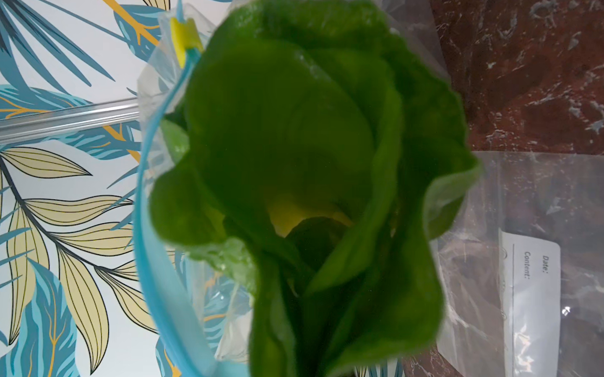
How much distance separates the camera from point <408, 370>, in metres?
about 0.528 m
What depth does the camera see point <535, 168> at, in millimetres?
about 207 mm
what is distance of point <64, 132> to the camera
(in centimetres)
about 61.9 cm
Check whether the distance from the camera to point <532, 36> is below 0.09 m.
no
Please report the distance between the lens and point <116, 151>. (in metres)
about 0.634 m
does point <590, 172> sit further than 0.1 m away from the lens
yes
